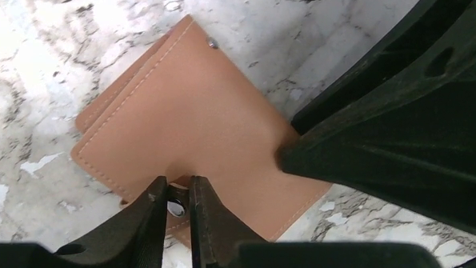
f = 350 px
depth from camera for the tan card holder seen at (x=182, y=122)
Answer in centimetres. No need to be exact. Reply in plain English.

It's roughly 15 cm from the lens.

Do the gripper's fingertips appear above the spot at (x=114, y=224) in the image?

Yes.

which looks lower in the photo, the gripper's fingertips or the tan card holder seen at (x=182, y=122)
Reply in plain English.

The gripper's fingertips are lower in the photo.

